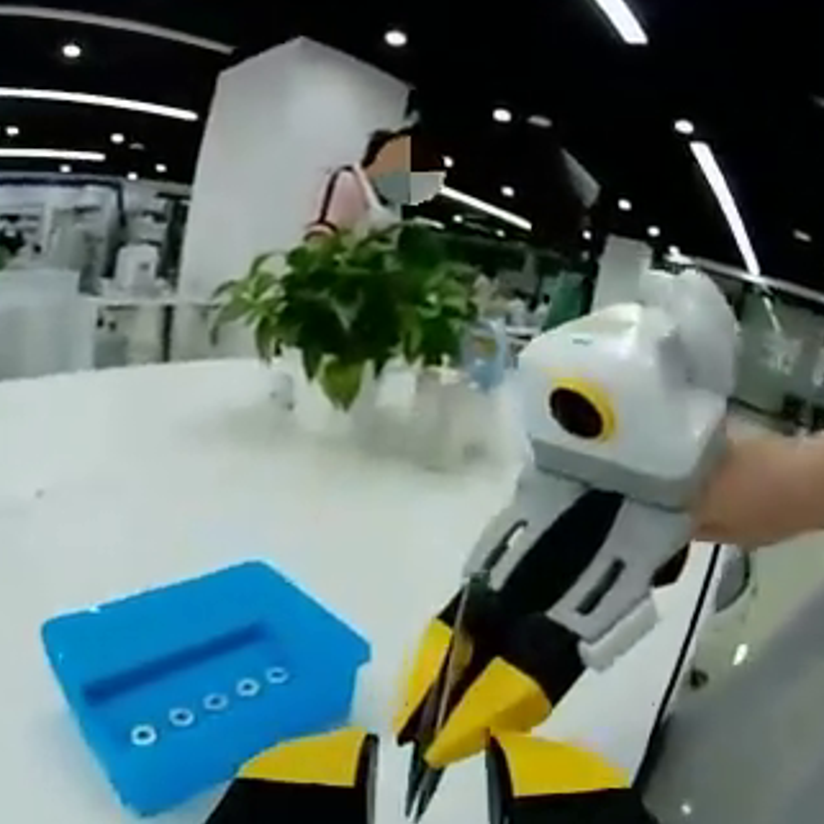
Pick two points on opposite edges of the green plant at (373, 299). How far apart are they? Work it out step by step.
Actual size ≈ 31.8 cm
Opposite edges: (260, 353), (453, 262)
Size in pixels = √((453 - 260)² + (353 - 262)²) = 213 px
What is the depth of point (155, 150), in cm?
364.2
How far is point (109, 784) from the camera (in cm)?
21.3
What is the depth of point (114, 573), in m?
0.388
